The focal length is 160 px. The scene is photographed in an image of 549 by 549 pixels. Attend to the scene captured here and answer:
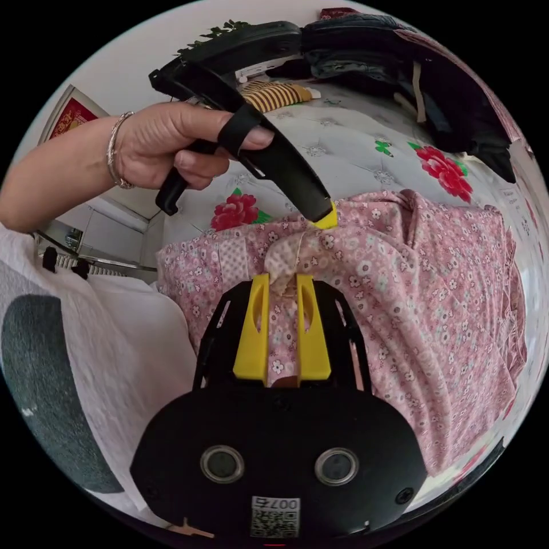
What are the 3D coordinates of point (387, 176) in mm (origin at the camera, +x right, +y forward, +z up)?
(170, 175, 157)

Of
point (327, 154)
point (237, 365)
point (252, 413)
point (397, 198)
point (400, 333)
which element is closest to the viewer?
point (252, 413)

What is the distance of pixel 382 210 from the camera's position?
0.505 ft

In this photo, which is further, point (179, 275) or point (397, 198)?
point (179, 275)

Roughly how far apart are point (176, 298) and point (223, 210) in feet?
0.49

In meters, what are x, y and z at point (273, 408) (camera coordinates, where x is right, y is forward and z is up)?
(0.000, 0.043, -0.042)

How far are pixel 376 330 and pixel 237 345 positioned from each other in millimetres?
128

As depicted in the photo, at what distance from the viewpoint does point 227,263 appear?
0.20m

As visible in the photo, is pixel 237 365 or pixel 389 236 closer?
pixel 237 365

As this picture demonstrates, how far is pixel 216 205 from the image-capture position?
0.781 ft

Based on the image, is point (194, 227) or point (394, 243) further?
point (194, 227)

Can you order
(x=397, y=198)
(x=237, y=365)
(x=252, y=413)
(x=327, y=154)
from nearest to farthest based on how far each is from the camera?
1. (x=252, y=413)
2. (x=237, y=365)
3. (x=397, y=198)
4. (x=327, y=154)

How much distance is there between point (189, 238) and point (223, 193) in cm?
9.5

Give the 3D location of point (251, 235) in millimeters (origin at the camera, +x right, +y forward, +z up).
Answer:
(-28, 193, 55)

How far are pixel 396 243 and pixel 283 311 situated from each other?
0.14 meters

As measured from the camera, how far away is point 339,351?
0.214ft

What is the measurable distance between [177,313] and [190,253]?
8.6cm

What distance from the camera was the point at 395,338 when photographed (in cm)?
11.9

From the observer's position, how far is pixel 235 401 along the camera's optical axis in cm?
4.5

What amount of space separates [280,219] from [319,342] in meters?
0.17

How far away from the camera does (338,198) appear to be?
0.19 metres

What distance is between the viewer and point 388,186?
171 mm

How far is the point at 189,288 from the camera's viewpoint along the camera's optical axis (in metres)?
0.20
